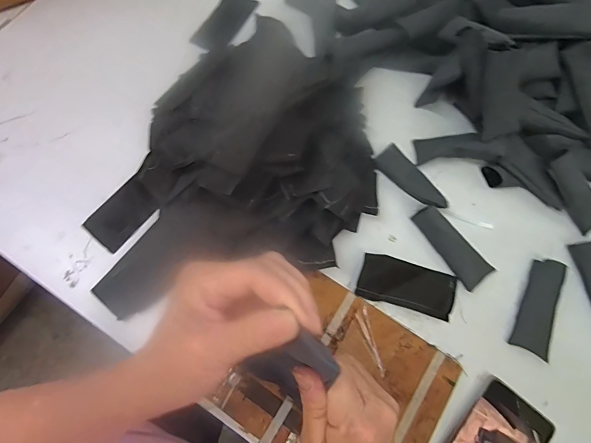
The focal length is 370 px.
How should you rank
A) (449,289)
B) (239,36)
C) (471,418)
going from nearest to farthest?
(471,418) < (449,289) < (239,36)

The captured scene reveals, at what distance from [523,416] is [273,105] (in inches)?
16.86

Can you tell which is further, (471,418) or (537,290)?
(537,290)

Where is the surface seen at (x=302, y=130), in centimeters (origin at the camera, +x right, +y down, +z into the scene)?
(0.6, -10.6, 42.1)

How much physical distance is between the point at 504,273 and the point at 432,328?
109 mm

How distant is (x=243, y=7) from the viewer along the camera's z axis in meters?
0.54

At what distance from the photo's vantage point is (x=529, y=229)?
487 millimetres

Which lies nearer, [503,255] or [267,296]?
[267,296]

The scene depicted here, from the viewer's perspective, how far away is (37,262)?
1.364 feet

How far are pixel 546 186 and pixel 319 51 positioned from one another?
1.072 feet

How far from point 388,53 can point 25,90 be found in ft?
1.69

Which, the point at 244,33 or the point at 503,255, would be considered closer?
the point at 503,255

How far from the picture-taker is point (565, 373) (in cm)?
43.6

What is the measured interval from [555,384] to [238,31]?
1.930ft

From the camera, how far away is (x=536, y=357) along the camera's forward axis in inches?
17.42

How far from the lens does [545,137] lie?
46.0 cm

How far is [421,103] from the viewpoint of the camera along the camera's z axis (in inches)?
20.39

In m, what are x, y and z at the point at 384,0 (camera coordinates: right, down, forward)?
(0.125, -0.319, 0.528)

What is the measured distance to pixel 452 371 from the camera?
0.42 meters

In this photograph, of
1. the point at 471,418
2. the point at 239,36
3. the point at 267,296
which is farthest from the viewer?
the point at 239,36

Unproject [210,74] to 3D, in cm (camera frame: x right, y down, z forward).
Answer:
(-11.8, -20.3, 48.6)

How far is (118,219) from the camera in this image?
0.44 m

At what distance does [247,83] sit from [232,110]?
0.05 m
